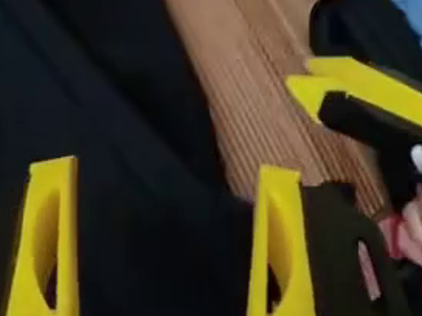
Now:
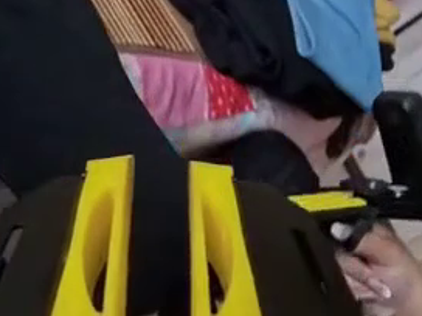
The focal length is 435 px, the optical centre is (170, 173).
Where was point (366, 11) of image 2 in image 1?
out of view
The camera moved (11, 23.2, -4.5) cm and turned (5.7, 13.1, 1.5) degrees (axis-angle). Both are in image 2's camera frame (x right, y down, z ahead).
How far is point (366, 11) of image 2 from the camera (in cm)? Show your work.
Match in image 1: out of view, so can't triangulate
Depth ≈ 73.0 cm
